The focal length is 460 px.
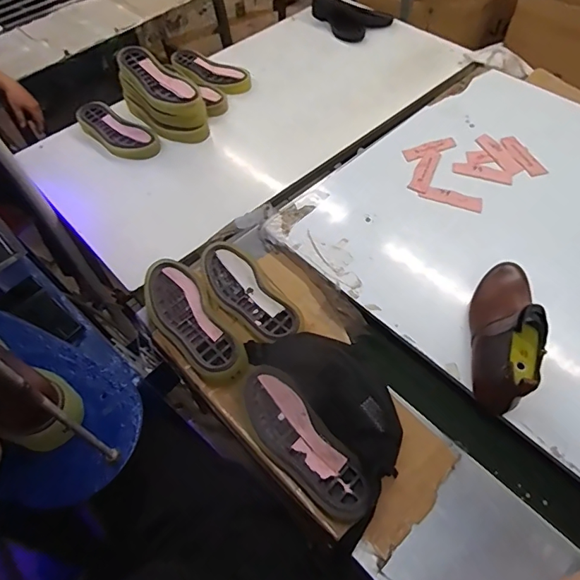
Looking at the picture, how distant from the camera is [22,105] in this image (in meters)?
1.29

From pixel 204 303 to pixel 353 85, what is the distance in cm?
83.1

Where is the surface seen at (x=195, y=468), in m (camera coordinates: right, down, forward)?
(-0.144, 0.274, 0.702)

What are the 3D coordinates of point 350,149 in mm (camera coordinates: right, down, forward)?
(153, -356, 1158)

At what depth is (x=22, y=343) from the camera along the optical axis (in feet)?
2.29

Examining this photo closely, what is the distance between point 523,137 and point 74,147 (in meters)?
1.08

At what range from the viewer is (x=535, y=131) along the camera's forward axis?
3.389 ft

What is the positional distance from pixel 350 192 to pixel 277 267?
234 mm

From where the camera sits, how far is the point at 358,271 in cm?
87.1

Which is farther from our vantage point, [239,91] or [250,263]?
[239,91]

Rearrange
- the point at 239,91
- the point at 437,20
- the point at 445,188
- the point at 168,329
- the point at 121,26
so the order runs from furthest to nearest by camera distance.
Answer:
1. the point at 437,20
2. the point at 121,26
3. the point at 239,91
4. the point at 445,188
5. the point at 168,329

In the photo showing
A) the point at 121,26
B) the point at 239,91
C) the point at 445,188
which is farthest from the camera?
the point at 121,26

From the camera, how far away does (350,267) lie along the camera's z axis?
88.0 centimetres

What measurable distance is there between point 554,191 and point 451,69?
0.57m

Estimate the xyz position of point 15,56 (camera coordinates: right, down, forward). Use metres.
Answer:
(-0.816, -0.693, 1.359)

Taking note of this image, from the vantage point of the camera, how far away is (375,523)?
2.175 ft

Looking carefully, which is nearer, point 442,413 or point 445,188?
point 442,413

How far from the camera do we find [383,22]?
1.44m

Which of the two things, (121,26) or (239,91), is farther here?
(121,26)

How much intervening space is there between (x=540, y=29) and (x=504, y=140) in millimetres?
1537

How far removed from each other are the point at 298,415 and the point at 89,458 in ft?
0.99

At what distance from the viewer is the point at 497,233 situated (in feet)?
2.97

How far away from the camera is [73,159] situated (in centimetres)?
113.4
